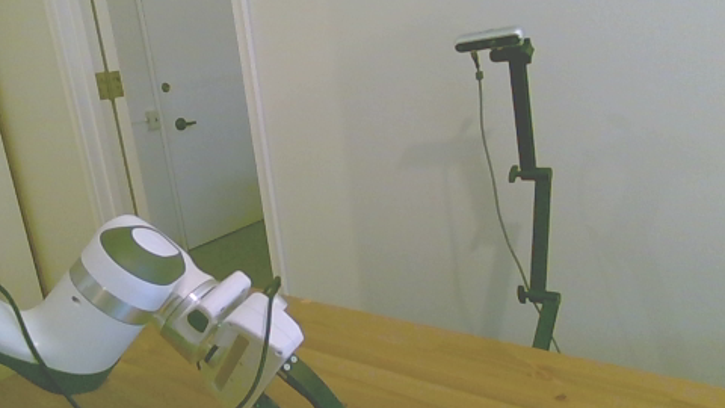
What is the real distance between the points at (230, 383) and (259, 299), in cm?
13.5
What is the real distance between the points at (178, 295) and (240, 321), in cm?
9.3
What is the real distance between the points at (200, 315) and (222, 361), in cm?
9.1
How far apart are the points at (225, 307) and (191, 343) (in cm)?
6.9
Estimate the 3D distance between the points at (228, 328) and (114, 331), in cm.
11.2
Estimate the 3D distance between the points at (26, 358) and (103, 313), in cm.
8.1
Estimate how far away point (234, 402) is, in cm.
69.8
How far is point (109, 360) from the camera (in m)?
0.588
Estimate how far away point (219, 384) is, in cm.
70.4
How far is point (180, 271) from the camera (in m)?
0.613
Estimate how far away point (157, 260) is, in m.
0.575
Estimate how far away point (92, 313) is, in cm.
55.9
